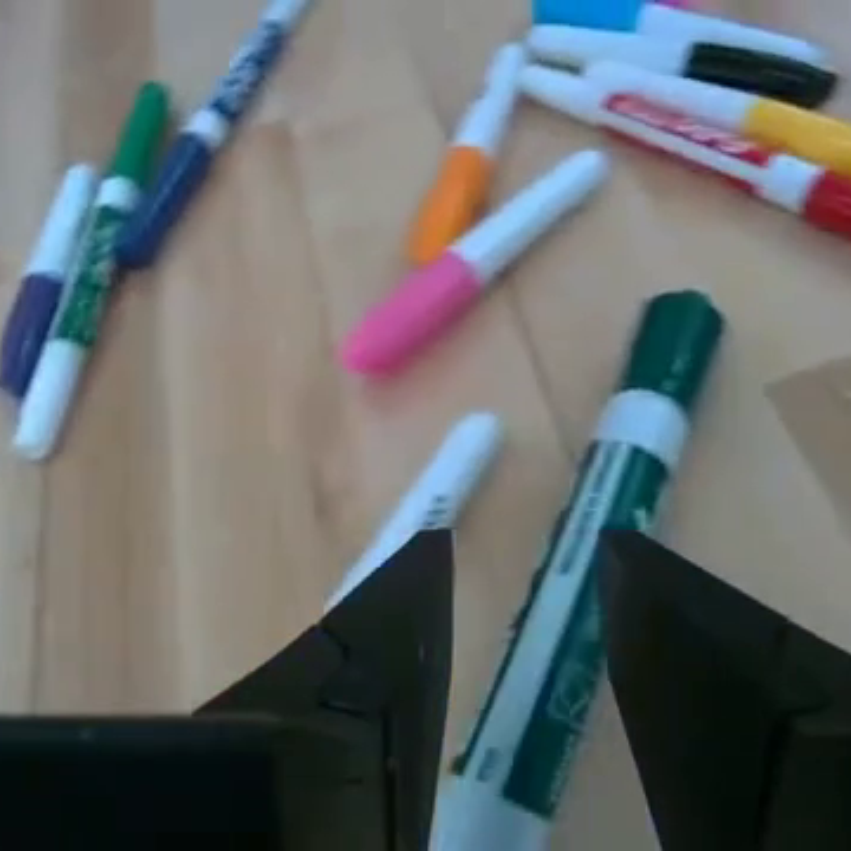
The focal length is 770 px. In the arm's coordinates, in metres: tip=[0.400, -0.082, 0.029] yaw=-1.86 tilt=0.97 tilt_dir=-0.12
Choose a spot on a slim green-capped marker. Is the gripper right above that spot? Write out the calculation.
Slim green-capped marker: at (611, 511)
Where the gripper would land: (557, 624)
Error right in the picture: about 0.012 m
Error up in the picture: about 0.019 m
Picture right, in the arm's axes = (cos(yaw), sin(yaw)) = (cos(-1.86), sin(-1.86)) = (-0.285, -0.958)
Picture up, in the arm's axes = (-sin(yaw), cos(yaw)) = (0.958, -0.285)
Move = error right * picture right + error up * picture up = 0.012 * (-0.285, -0.958) + 0.019 * (0.958, -0.285) = (0.015, -0.017) m
Goal = tip + move = (0.400, -0.082) + (0.015, -0.017) = (0.415, -0.099) m
Distance to move = sqrt(0.015^2 + (-0.017)^2) = 0.023 m
Lined up (within 0.02 m)? 0.023 >= 0.02, so no
